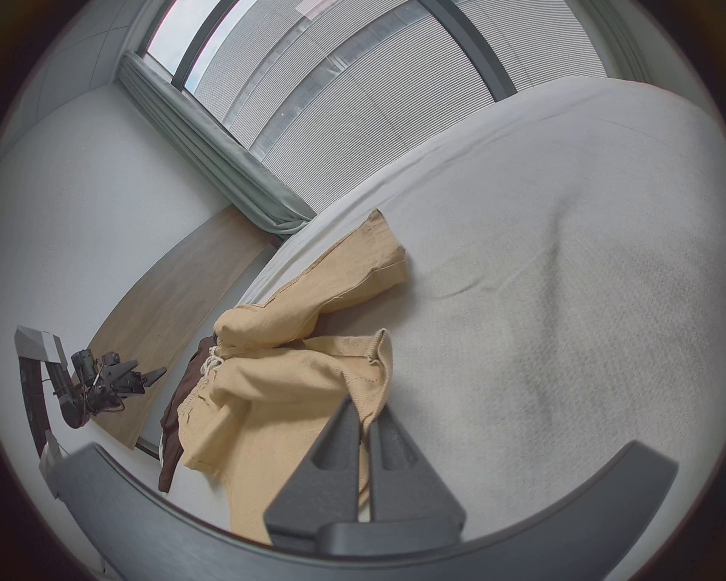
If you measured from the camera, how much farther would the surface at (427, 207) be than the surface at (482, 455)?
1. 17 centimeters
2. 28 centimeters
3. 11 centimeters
1
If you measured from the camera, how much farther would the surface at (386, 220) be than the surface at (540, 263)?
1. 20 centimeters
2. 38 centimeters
1
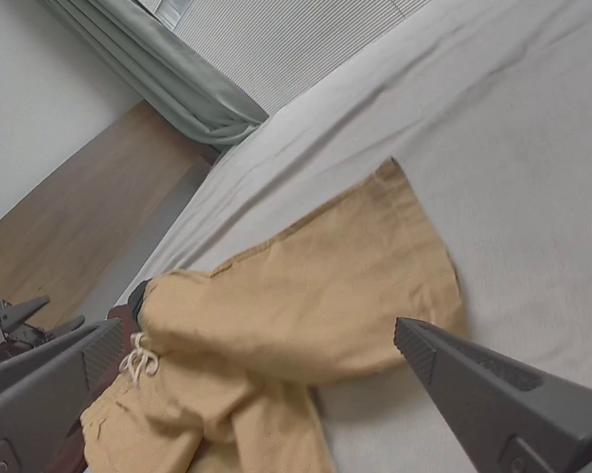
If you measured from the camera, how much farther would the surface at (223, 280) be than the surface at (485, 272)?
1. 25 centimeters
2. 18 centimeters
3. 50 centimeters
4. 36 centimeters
1
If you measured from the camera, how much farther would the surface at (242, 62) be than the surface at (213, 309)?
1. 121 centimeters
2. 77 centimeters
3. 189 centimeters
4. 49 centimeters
2
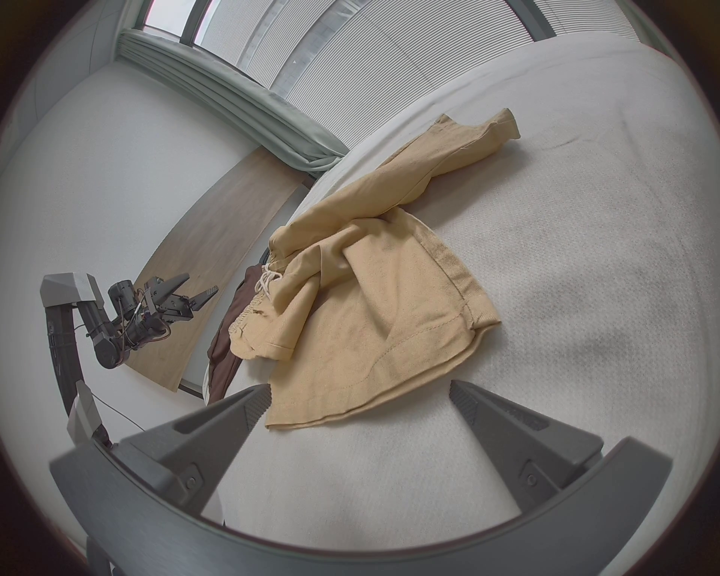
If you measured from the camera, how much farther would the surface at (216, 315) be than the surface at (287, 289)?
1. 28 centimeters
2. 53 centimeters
2
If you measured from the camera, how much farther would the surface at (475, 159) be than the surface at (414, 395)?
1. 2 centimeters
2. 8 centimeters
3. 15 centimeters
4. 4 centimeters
4
